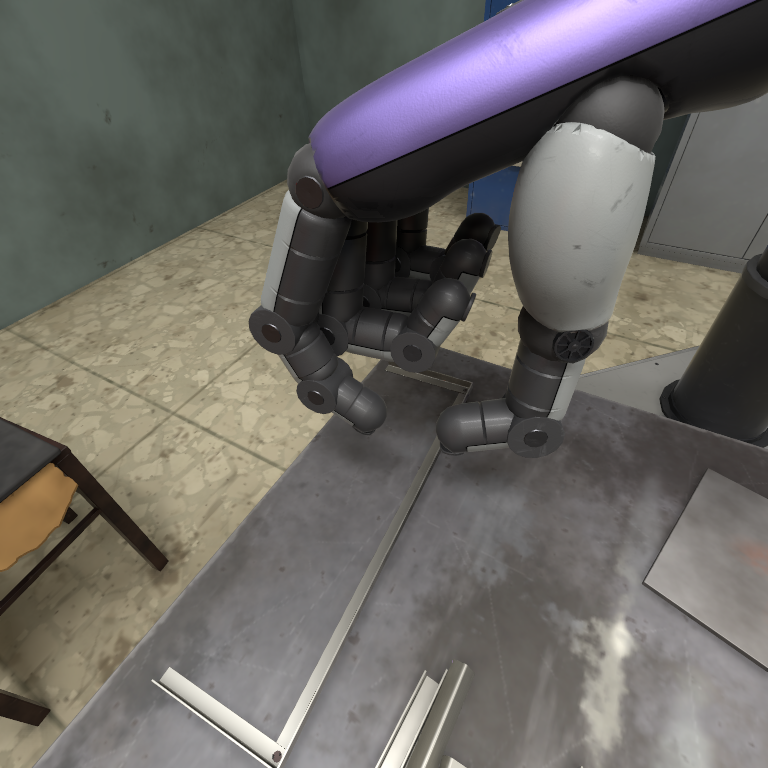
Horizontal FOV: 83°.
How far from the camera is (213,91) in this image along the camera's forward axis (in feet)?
7.24

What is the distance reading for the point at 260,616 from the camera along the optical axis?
25.3 centimetres

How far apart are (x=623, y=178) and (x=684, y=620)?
9.49 inches

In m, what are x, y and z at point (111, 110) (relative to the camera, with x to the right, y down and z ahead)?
(-1.153, -1.158, 1.834)

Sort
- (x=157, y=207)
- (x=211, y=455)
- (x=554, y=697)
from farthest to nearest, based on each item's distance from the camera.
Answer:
1. (x=157, y=207)
2. (x=211, y=455)
3. (x=554, y=697)

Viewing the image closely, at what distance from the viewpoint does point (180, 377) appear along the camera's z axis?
4.887 feet

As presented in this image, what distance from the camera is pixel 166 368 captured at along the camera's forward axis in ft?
5.01

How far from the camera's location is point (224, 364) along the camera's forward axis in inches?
60.19

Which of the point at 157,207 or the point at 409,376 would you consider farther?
the point at 157,207

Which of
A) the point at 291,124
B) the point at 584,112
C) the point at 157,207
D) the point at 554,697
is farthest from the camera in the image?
the point at 291,124

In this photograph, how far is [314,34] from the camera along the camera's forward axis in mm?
2493

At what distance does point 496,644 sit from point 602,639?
0.190ft

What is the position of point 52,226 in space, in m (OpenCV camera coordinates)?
(-1.364, -0.648, 1.783)

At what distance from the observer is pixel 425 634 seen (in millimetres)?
243

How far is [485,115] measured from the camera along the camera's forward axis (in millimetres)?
140

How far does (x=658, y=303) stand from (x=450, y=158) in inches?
73.43

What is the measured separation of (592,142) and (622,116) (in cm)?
1.1

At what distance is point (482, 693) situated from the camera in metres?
0.22

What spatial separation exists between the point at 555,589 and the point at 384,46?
2.86 metres

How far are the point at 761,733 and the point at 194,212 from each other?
2.67 meters

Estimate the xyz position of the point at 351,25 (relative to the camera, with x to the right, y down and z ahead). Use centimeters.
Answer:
(-17.7, -195.7, 236.6)

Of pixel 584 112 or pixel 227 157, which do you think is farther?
pixel 227 157

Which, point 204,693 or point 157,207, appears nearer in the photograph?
point 204,693
